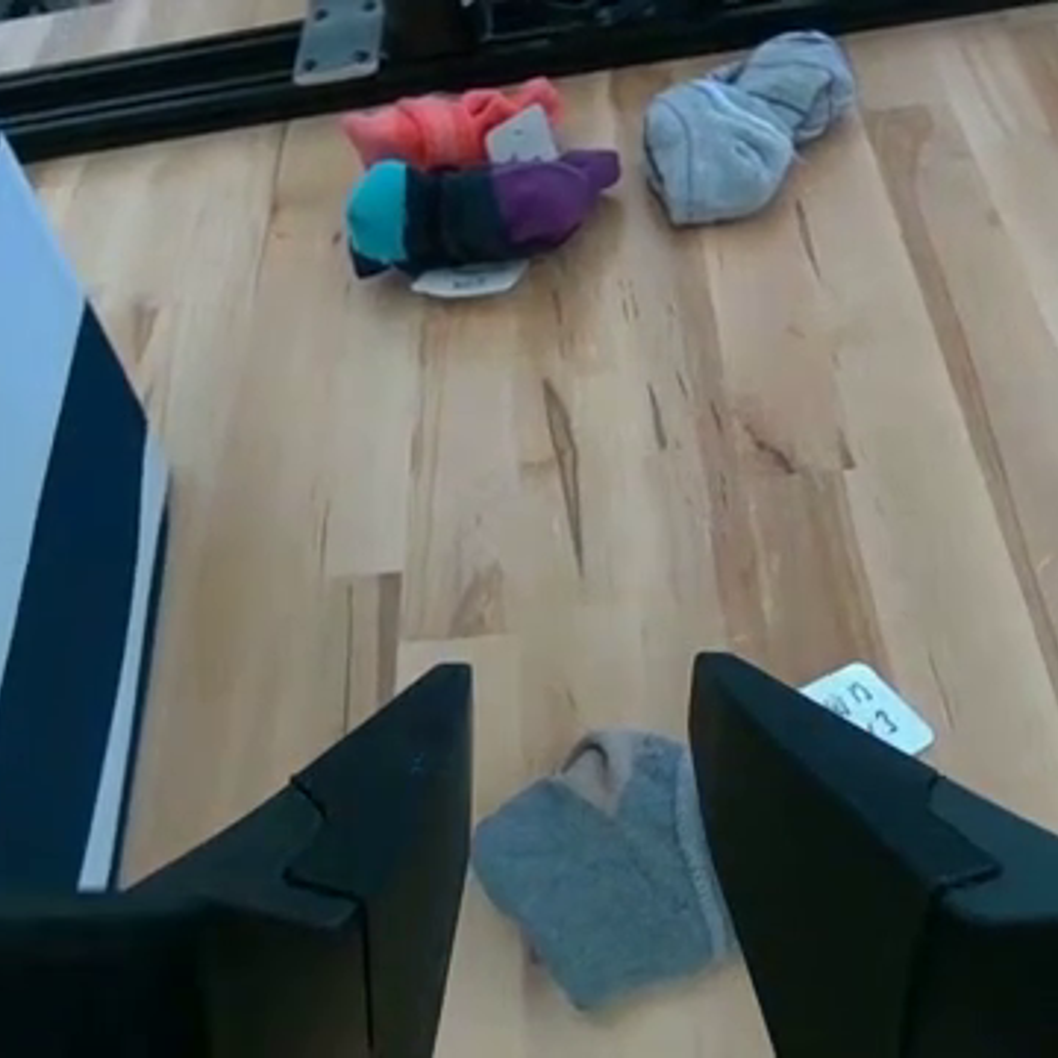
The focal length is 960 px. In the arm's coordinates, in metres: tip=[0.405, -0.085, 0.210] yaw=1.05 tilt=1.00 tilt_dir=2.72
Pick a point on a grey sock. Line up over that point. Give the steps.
Grey sock: at (595, 871)
Spot straight below the gripper: (653, 1044)
Error right in the picture ≈ -0.014 m
Error up in the picture ≈ 0.049 m
Picture right, in the arm's axes = (cos(yaw), sin(yaw)) = (cos(1.05), sin(1.05)) = (0.498, 0.867)
Picture up, in the arm's axes = (-sin(yaw), cos(yaw)) = (-0.867, 0.498)
Move = error right × picture right + error up × picture up = -0.014 × (0.498, 0.867) + 0.049 × (-0.867, 0.498) = (-0.049, 0.012) m
Goal = tip + move = (0.405, -0.085) + (-0.049, 0.012) = (0.356, -0.073) m
Distance to move = √((-0.049)² + 0.012²) = 0.050 m
Lined up already (within 0.02 m)? 0.050 ≥ 0.02, so no
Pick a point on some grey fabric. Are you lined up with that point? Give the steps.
Grey fabric: at (730, 119)
Spot straight below the gripper: (653, 1044)
Error right in the picture ≈ 0.075 m
Error up in the picture ≈ 0.398 m
Picture right, in the arm's axes = (cos(yaw), sin(yaw)) = (cos(1.05), sin(1.05)) = (0.498, 0.867)
Picture up, in the arm's axes = (-sin(yaw), cos(yaw)) = (-0.867, 0.498)
Move = error right × picture right + error up × picture up = 0.075 × (0.498, 0.867) + 0.398 × (-0.867, 0.498) = (-0.308, 0.263) m
Goal = tip + move = (0.405, -0.085) + (-0.308, 0.263) = (0.097, 0.178) m
Distance to move = √((-0.308)² + 0.263²) = 0.405 m
Lined up (within 0.02 m)? 0.405 ≥ 0.02, so no
